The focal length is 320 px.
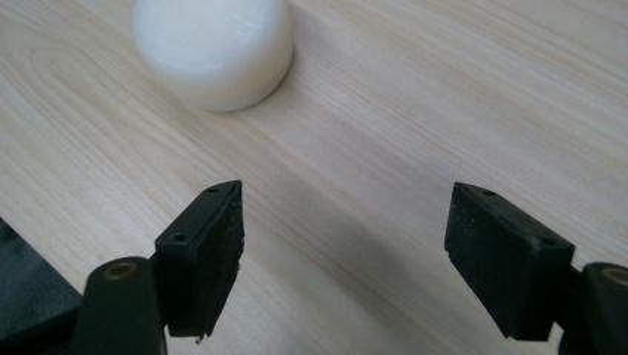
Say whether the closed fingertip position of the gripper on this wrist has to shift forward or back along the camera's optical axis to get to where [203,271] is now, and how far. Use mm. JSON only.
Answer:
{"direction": "back", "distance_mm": 44}

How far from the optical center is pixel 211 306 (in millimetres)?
73

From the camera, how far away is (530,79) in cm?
14.8

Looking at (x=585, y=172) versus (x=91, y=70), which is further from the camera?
(x=91, y=70)

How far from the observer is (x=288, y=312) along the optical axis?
0.13m

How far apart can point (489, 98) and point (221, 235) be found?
0.13 m

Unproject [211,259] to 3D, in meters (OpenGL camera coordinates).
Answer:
(-0.023, -0.019, -0.073)

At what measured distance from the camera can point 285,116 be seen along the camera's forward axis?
152 millimetres

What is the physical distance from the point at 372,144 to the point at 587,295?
0.10 m

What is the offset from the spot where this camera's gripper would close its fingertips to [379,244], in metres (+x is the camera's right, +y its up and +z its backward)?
(0.019, -0.022, -0.024)

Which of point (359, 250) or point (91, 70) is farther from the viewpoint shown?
point (91, 70)

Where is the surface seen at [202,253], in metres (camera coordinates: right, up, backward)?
(-0.023, -0.016, -0.068)

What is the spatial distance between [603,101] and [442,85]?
0.07 metres

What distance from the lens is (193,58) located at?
4.81 inches

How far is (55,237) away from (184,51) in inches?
4.16

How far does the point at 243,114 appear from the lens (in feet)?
0.50

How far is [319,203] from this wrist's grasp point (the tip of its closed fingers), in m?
0.03

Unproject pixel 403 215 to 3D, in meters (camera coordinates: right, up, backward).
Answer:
(0.039, -0.016, -0.138)

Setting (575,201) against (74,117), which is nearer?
(575,201)

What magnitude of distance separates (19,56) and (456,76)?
224 mm

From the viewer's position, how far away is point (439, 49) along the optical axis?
0.15m

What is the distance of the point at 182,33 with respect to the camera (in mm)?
124

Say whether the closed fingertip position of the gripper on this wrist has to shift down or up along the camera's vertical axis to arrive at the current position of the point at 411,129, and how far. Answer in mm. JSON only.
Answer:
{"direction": "up", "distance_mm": 28}

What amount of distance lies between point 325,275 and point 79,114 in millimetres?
144

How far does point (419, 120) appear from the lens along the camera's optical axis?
0.482ft
